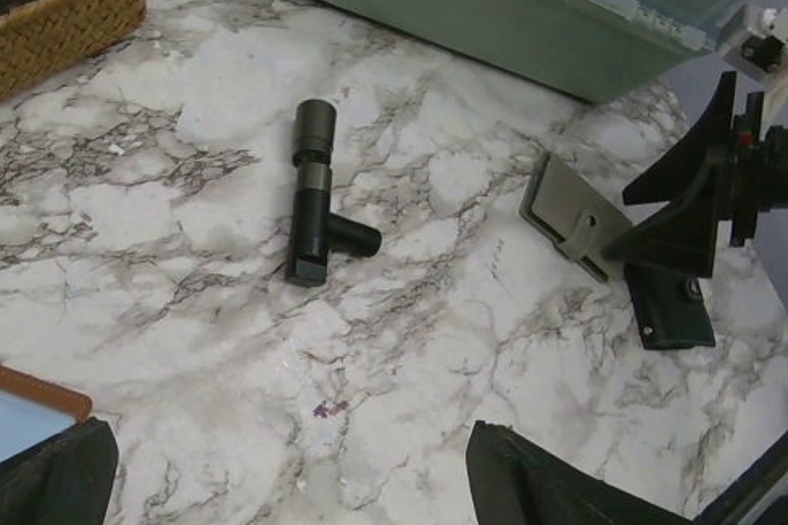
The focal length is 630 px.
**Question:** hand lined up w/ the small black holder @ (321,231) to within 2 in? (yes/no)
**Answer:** no

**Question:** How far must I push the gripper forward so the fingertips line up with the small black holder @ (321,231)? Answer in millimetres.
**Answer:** ~230 mm

